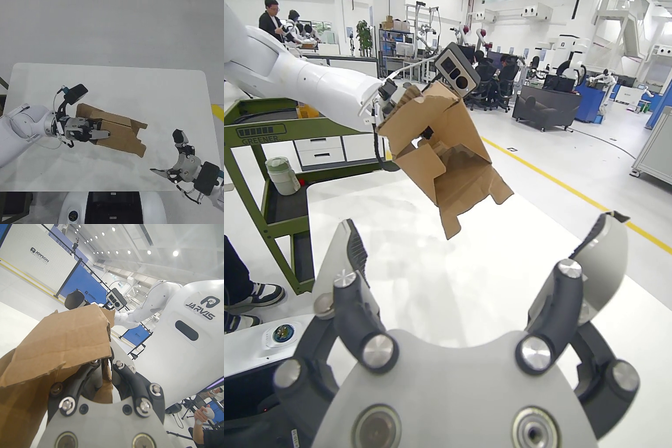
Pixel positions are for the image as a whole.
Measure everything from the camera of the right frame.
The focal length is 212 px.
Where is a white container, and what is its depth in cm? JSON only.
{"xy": [283, 175], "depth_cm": 77.1}
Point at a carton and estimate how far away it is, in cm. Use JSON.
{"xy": [451, 161], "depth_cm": 25.0}
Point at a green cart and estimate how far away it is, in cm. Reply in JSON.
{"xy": [245, 128], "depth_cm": 49.0}
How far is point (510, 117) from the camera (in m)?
4.337
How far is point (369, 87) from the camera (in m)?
0.377
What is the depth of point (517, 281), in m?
0.444
